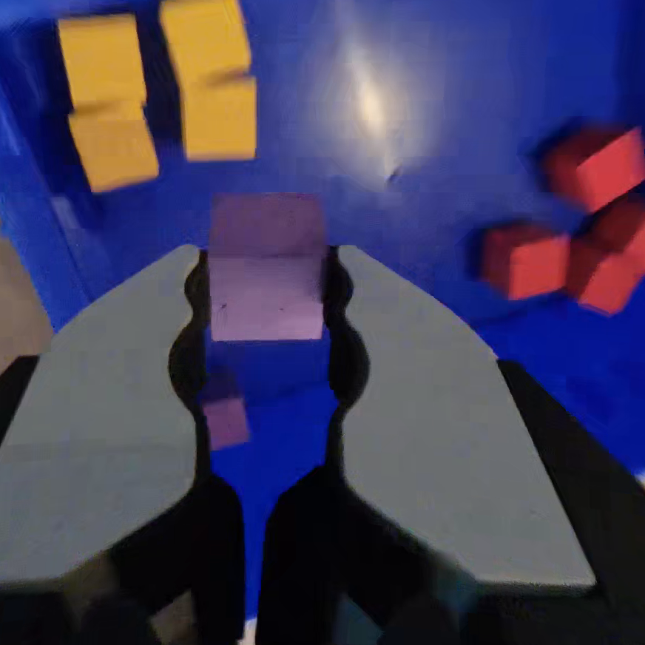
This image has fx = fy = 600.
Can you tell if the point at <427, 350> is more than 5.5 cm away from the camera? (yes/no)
Yes
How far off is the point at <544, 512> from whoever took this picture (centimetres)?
7.5 cm
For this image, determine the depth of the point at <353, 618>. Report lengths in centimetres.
12.3 cm
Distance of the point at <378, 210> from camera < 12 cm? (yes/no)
No
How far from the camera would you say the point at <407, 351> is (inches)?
3.9 in
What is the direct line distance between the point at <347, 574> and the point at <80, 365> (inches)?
1.9 in
